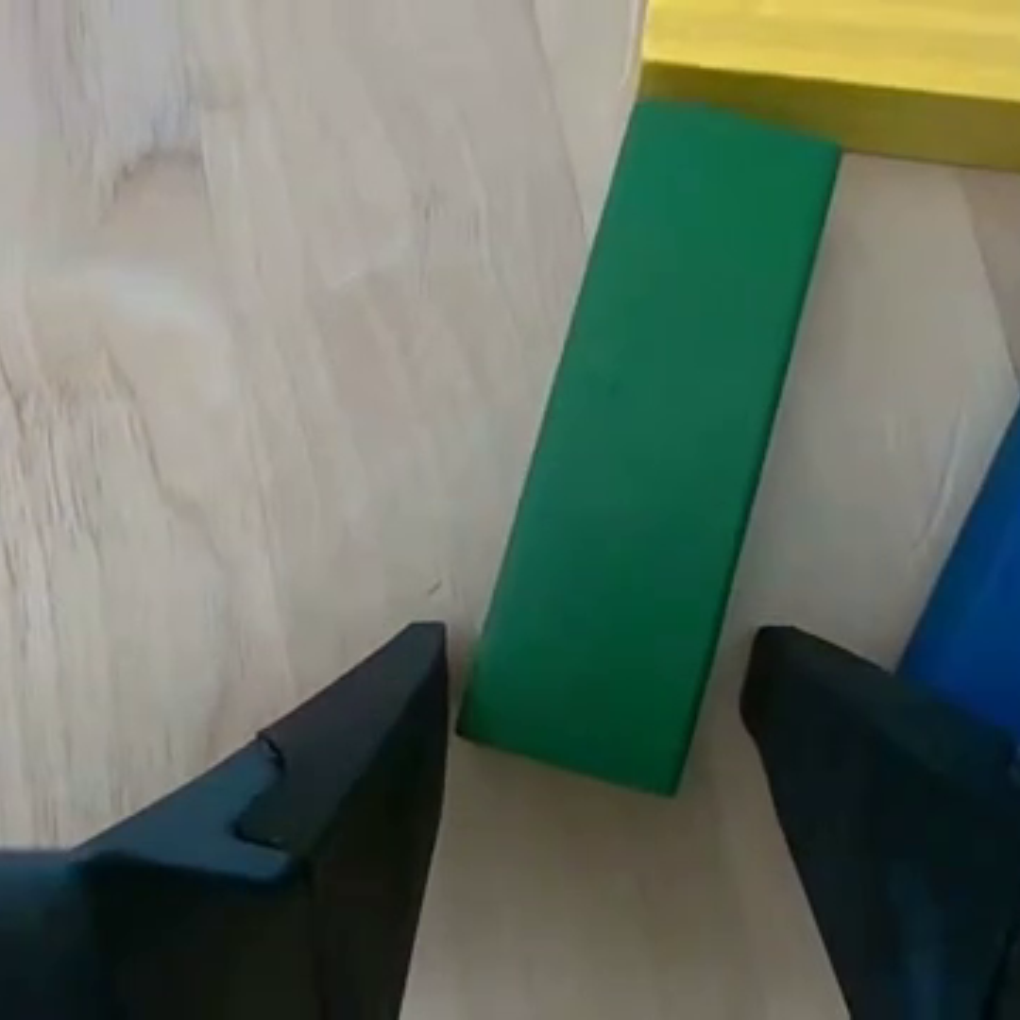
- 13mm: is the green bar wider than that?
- Yes.
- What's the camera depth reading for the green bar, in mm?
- 99mm.
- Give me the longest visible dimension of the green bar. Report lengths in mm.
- 73mm.
